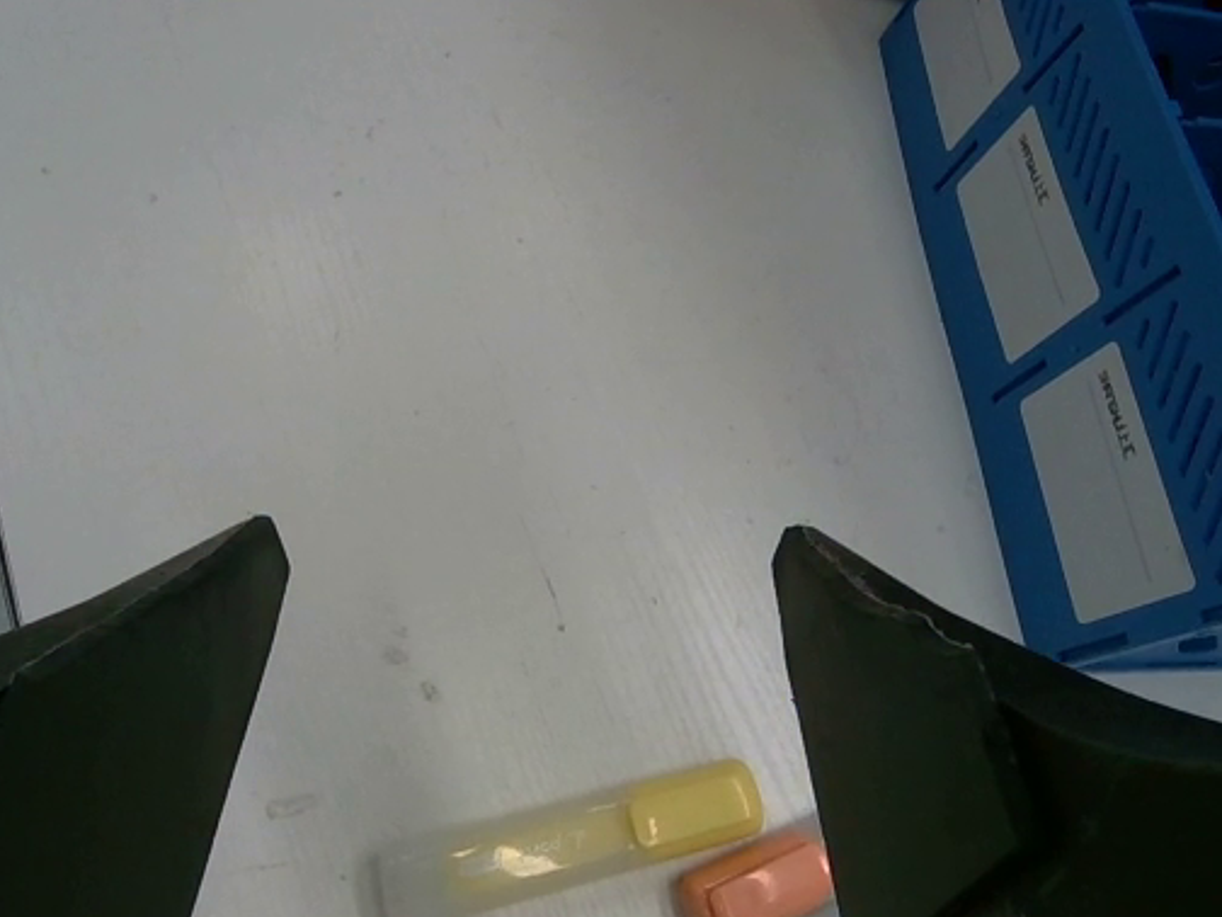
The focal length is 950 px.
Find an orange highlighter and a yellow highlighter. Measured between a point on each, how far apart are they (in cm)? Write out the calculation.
Orange highlighter: at (757, 891), depth ≈ 28.0 cm
Yellow highlighter: at (568, 847), depth ≈ 27.8 cm
Difference across the image ≈ 5.8 cm
Depth difference = 28.0 − 27.8 = 0.2 cm
Distance = √(difference across the image² + depth difference²) = √(5.8² + 0.2²) = 5.8 cm
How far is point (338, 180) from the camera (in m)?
0.36
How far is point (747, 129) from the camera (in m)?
0.43
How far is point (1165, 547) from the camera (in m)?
0.30
